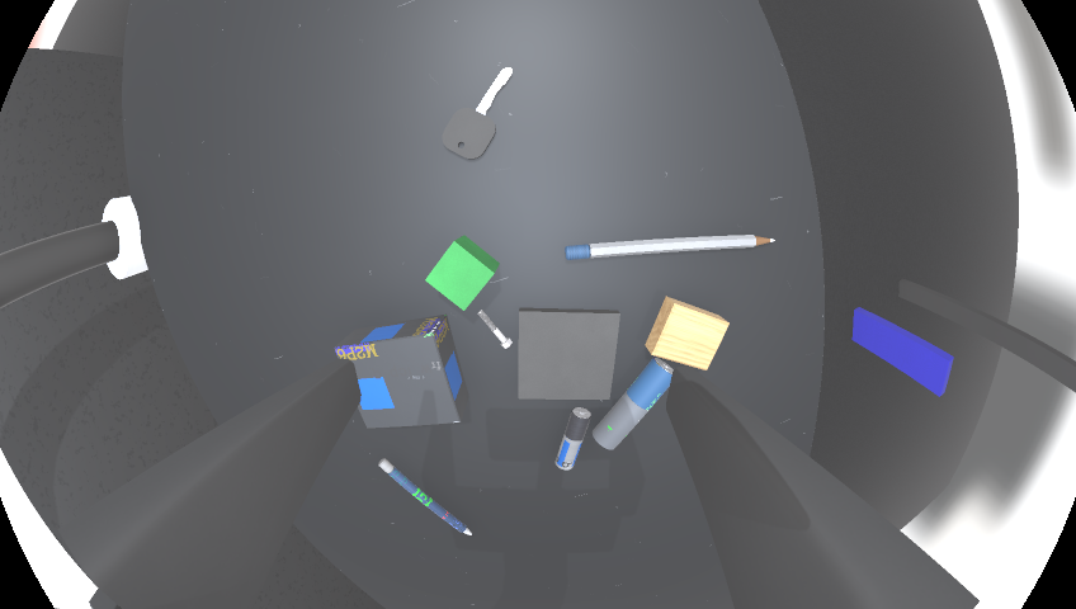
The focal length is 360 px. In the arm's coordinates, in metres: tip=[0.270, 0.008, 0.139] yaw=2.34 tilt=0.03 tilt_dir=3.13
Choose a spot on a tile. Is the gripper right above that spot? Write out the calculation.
Tile: at (566, 353)
Where the gripper would land: (522, 285)
Error right in the image: about 0.028 m
Error up in the image: about -0.042 m
Image right, in the arm's axes = (cos(yaw), sin(yaw)) = (cos(2.34), sin(2.34)) = (-0.696, 0.718)
Image up, in the arm's axes = (-sin(yaw), cos(yaw)) = (-0.718, -0.696)
Move = error right * image right + error up * image up = 0.028 * (-0.696, 0.718) + (-0.042) * (-0.718, -0.696) = (0.011, 0.049) m
Target = tip + move = (0.270, 0.008) + (0.011, 0.049) = (0.281, 0.057) m
Distance to move = sqrt(0.011^2 + 0.049^2) = 0.050 m
Lined up (within 0.02 m)? 0.050 >= 0.02, so no
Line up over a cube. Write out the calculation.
Cube: at (462, 272)
Where the gripper would land: (522, 285)
Error right in the image: about -0.031 m
Error up in the image: about 0.015 m
Image right, in the arm's axes = (cos(yaw), sin(yaw)) = (cos(2.34), sin(2.34)) = (-0.696, 0.718)
Image up, in the arm's axes = (-sin(yaw), cos(yaw)) = (-0.718, -0.696)
Move = error right * image right + error up * image up = -0.031 * (-0.696, 0.718) + 0.015 * (-0.718, -0.696) = (0.011, -0.033) m
Target = tip + move = (0.270, 0.008) + (0.011, -0.033) = (0.281, -0.025) m
Distance to move = sqrt(0.011^2 + (-0.033)^2) = 0.035 m
Lined up before moving (within 0.02 m)? 0.035 >= 0.02, so no
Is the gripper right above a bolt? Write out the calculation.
Bolt: at (495, 330)
Where the gripper would land: (522, 285)
Error right in the image: about -0.017 m
Error up in the image: about -0.028 m
Image right, in the arm's axes = (cos(yaw), sin(yaw)) = (cos(2.34), sin(2.34)) = (-0.696, 0.718)
Image up, in the arm's axes = (-sin(yaw), cos(yaw)) = (-0.718, -0.696)
Move = error right * image right + error up * image up = -0.017 * (-0.696, 0.718) + (-0.028) * (-0.718, -0.696) = (0.032, 0.007) m
Target = tip + move = (0.270, 0.008) + (0.032, 0.007) = (0.302, 0.015) m
Distance to move = sqrt(0.032^2 + 0.007^2) = 0.033 m
Lined up (within 0.02 m)? 0.033 >= 0.02, so no
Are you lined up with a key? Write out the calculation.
Key: at (475, 123)
Where the gripper would land: (522, 285)
Error right in the image: about -0.028 m
Error up in the image: about 0.098 m
Image right, in the arm's axes = (cos(yaw), sin(yaw)) = (cos(2.34), sin(2.34)) = (-0.696, 0.718)
Image up, in the arm's axes = (-sin(yaw), cos(yaw)) = (-0.718, -0.696)
Move = error right * image right + error up * image up = -0.028 * (-0.696, 0.718) + 0.098 * (-0.718, -0.696) = (-0.051, -0.088) m
Target = tip + move = (0.270, 0.008) + (-0.051, -0.088) = (0.219, -0.080) m
Distance to move = sqrt((-0.051)^2 + (-0.088)^2) = 0.102 m
Lined up (within 0.02 m)? 0.102 >= 0.02, so no
